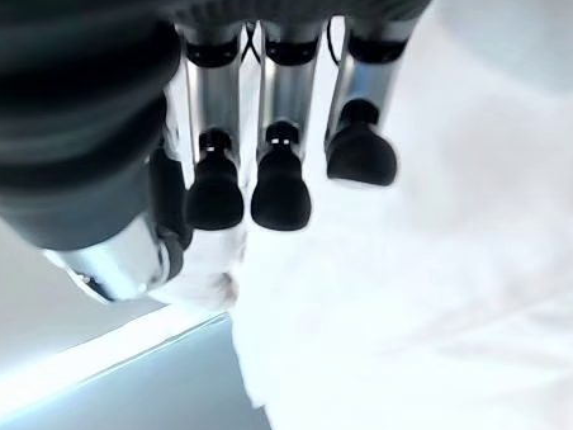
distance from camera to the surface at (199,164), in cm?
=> Roughly 13.1 cm.
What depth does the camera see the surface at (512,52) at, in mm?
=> Close to 206 mm.
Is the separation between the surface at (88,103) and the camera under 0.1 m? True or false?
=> true
